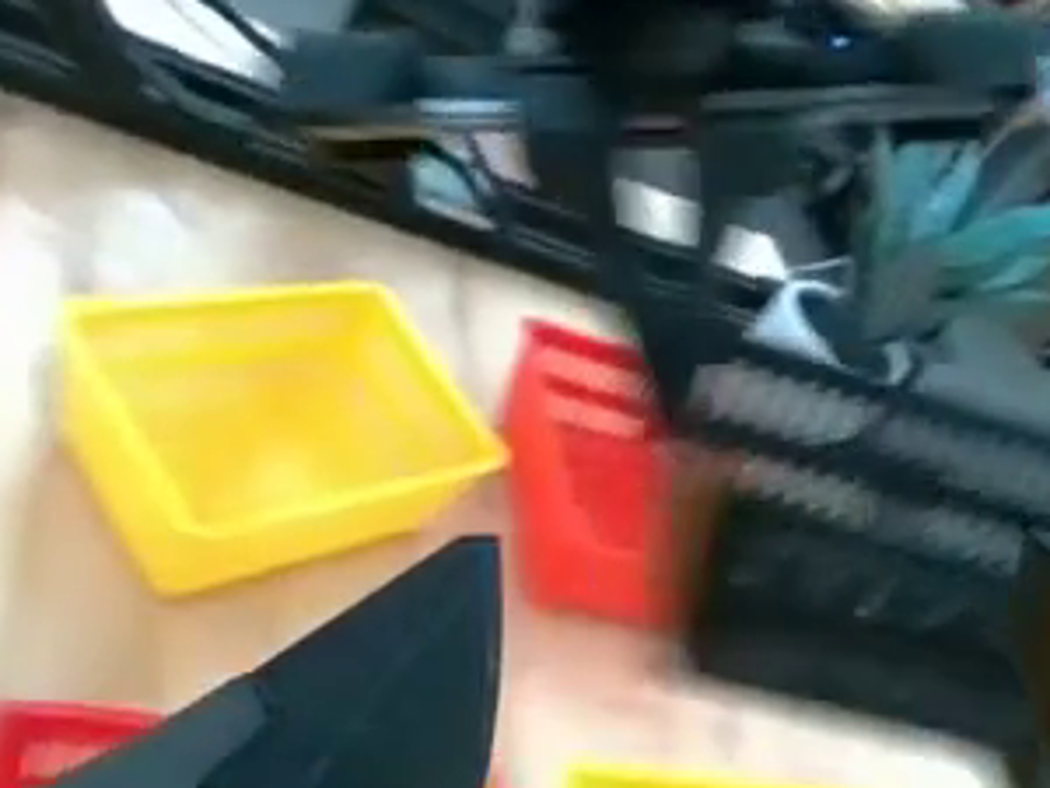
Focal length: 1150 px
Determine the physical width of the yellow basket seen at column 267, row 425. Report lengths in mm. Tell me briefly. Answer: The true width of the yellow basket seen at column 267, row 425 is 160 mm.
